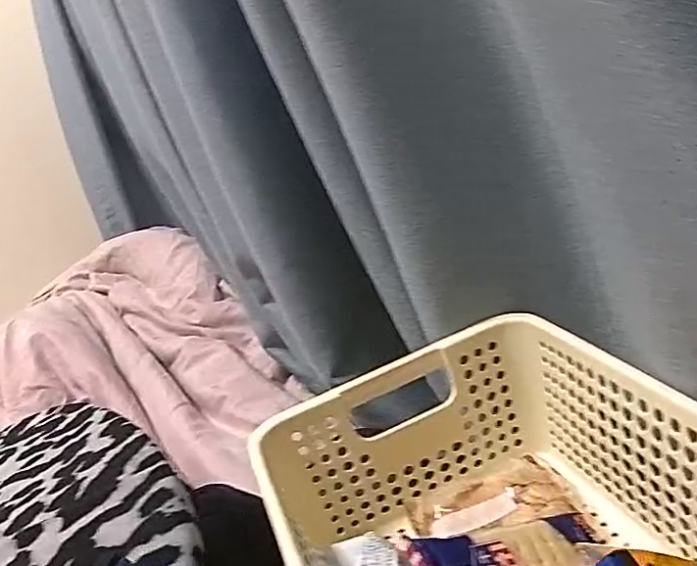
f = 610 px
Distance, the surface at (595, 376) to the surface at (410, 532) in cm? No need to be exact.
I'd say 16 cm.
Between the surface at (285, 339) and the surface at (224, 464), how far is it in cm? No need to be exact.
They're about 18 cm apart.
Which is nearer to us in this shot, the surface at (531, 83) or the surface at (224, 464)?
The surface at (531, 83) is nearer.
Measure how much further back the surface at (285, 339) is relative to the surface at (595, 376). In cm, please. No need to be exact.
by 40 cm
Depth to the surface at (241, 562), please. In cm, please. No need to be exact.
Maybe 29 cm.
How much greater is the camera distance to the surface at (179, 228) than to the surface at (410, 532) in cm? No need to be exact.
About 98 cm.
